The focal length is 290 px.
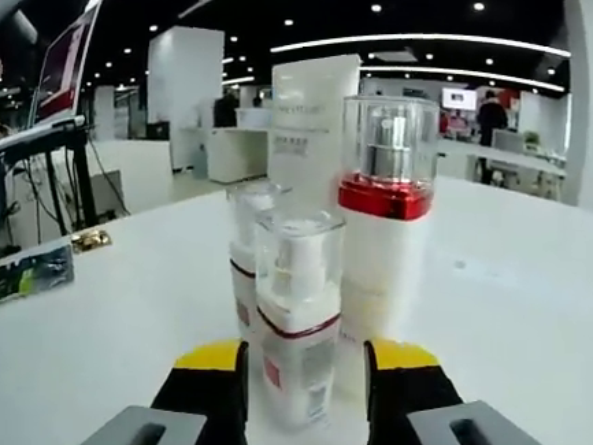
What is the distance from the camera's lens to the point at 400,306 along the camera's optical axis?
0.409 feet

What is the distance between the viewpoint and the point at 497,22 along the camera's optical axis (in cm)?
258.6

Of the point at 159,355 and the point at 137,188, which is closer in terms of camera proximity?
the point at 159,355

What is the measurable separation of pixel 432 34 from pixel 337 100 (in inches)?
201.05

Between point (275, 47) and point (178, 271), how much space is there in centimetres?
569.9

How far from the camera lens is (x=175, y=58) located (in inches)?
144.05

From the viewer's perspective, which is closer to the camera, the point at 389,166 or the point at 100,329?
the point at 389,166

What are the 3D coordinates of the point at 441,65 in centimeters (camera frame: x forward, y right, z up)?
(424.9, 264.0, 288.0)

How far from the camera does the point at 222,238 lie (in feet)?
1.321

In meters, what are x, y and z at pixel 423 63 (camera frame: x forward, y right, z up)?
(4.384, 2.329, 2.925)

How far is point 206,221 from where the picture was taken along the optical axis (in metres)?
0.461

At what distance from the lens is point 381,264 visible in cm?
11.6

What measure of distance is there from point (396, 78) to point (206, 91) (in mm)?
3386

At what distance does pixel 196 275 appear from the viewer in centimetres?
30.5

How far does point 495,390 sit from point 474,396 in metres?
0.019

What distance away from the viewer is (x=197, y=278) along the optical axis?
11.82 inches

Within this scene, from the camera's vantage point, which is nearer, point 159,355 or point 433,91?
point 159,355

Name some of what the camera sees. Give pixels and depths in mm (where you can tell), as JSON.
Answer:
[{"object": "red band", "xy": [300, 332]}, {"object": "white tube", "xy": [315, 119], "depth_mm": 134}, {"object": "white table", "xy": [549, 332]}, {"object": "desk", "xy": [28, 141]}, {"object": "taller red-banded bottle", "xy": [386, 208], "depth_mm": 109}]
